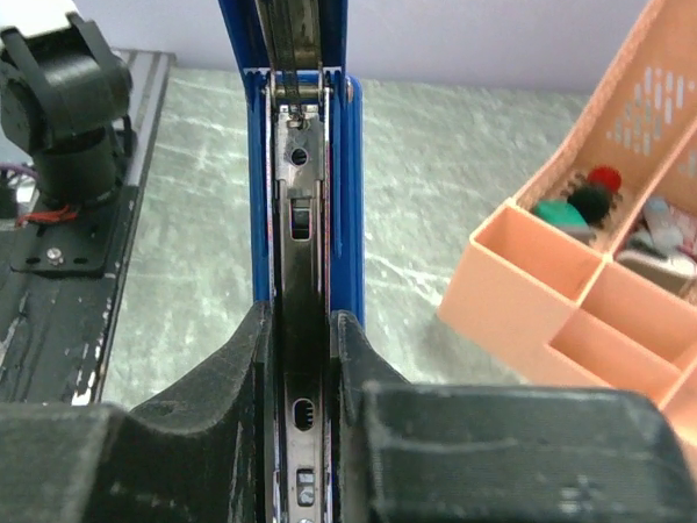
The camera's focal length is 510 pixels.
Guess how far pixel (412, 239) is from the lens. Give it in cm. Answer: 48.4 centimetres.
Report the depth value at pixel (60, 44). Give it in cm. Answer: 34.5 centimetres.
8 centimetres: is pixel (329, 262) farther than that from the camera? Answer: Yes.
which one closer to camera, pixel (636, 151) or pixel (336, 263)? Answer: Pixel (336, 263).
